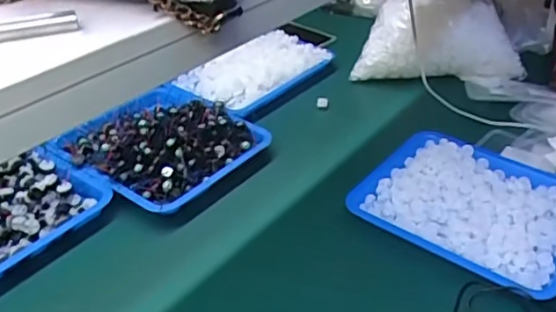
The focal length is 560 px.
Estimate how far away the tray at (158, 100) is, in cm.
91.5
